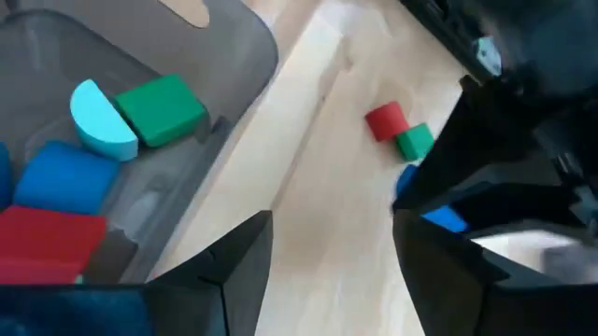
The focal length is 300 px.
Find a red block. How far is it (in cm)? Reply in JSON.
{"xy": [387, 121], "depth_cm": 27.4}
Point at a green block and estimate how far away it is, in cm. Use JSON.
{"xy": [163, 110], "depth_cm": 16.4}
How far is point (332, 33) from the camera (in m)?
0.293
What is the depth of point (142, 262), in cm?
16.1
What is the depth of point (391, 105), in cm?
27.7
